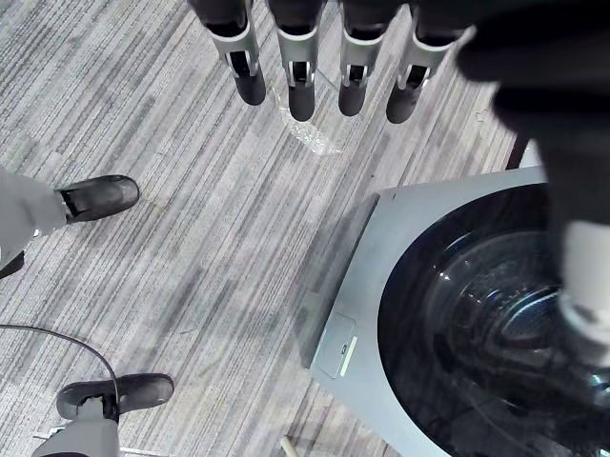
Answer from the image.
- What's the depth to the point at (425, 152)? Roughly is fine. Tell me briefly.
- The depth is 1041 mm.
- What distance is the point at (231, 232) from the camera at? Roughly is fine. Tell me briefly.
- About 657 mm from the camera.
- From the camera's point of view, is the point at (125, 185) or the point at (439, 151) farther away? Tell me briefly.
- the point at (439, 151)
- What's the range from the camera to the point at (311, 364)? Roughly is fine. Tell me briefly.
- Roughly 736 mm.
